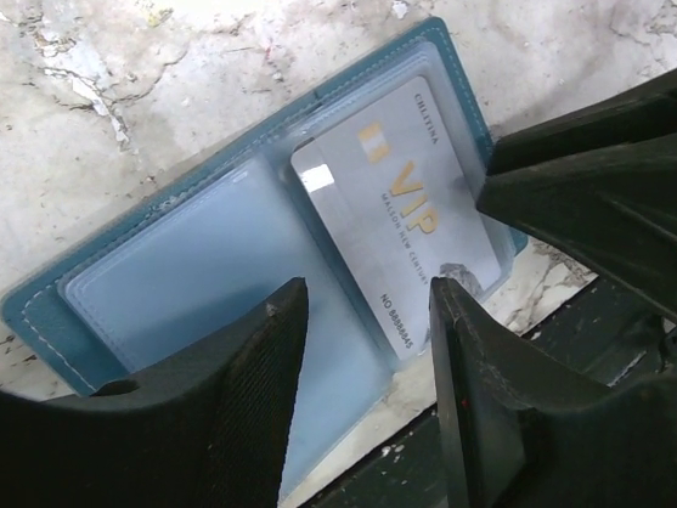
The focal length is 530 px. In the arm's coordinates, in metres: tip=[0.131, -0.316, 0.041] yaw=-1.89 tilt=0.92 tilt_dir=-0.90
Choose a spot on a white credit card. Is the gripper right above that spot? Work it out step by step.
White credit card: at (379, 173)
Going straight down, the gripper lands at: (325, 271)
Offset right in the picture ≈ 0.018 m
Offset up in the picture ≈ 0.031 m
Picture right, in the arm's axes = (cos(yaw), sin(yaw)) = (cos(-1.89), sin(-1.89)) = (-0.314, -0.949)
Picture up, in the arm's axes = (-sin(yaw), cos(yaw)) = (0.949, -0.314)
Move = offset right × picture right + offset up × picture up = 0.018 × (-0.314, -0.949) + 0.031 × (0.949, -0.314) = (0.024, -0.027) m
New position = tip + move = (0.131, -0.316) + (0.024, -0.027) = (0.155, -0.343) m
Length of the move = √(0.024² + (-0.027)²) = 0.036 m
Lined up (within 0.02 m)? 0.036 ≥ 0.02, so no
